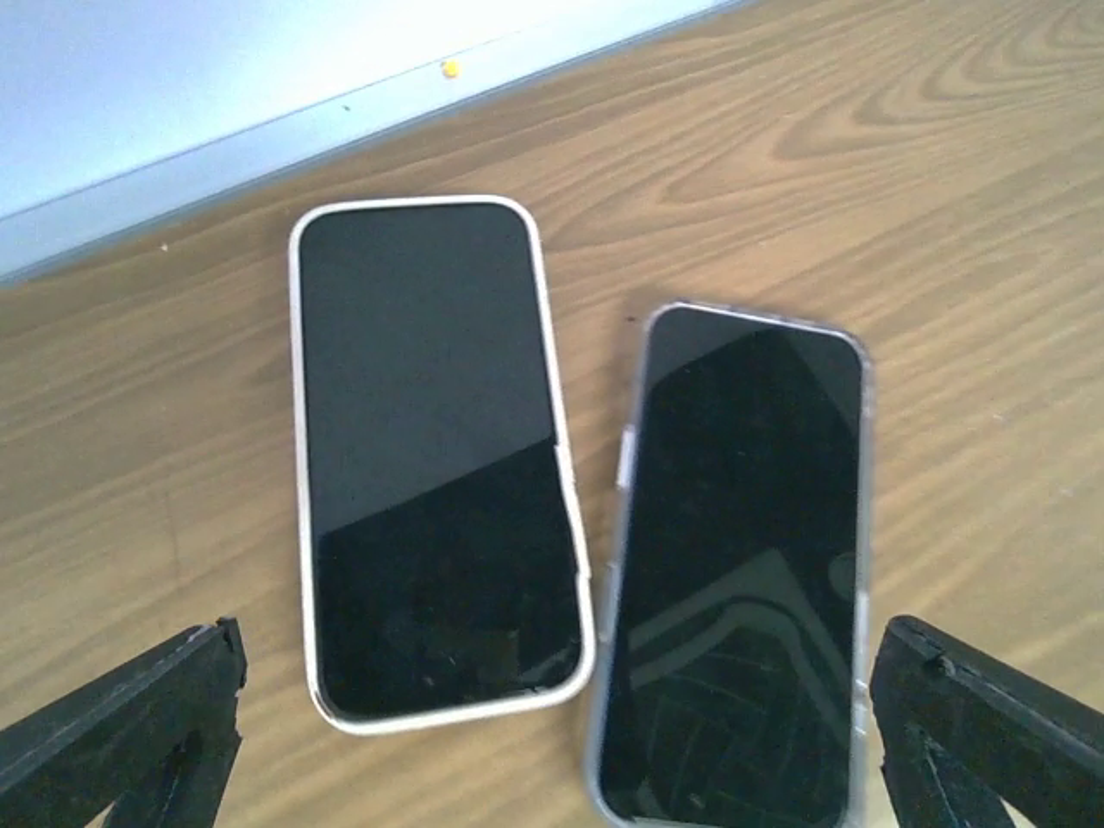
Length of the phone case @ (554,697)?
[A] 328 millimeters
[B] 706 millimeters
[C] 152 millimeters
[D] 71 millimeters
[C]
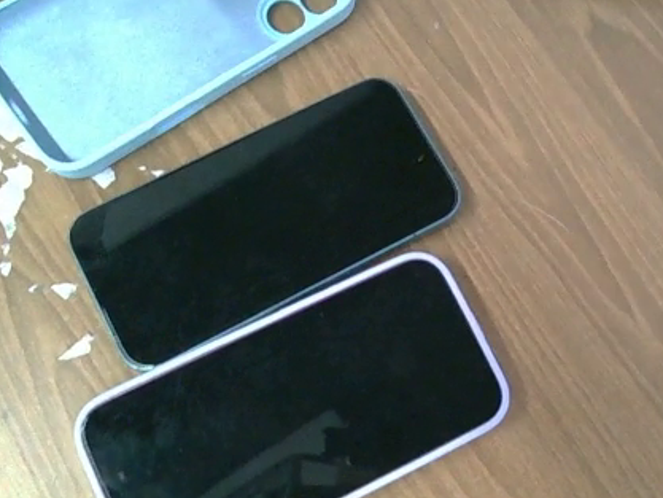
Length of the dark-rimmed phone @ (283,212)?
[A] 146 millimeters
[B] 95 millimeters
[A]
